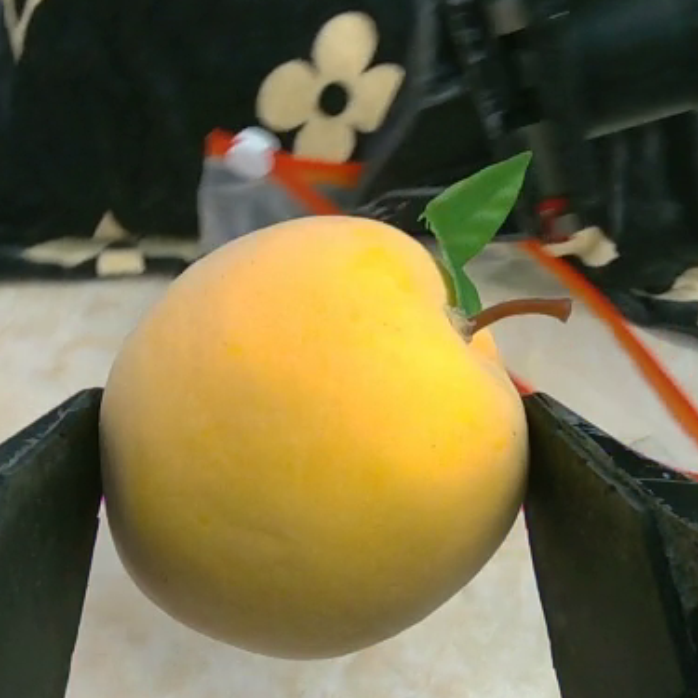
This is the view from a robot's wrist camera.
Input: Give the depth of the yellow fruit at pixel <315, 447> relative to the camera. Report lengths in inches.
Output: 4 in.
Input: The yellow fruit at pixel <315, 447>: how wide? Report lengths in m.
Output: 0.07 m.
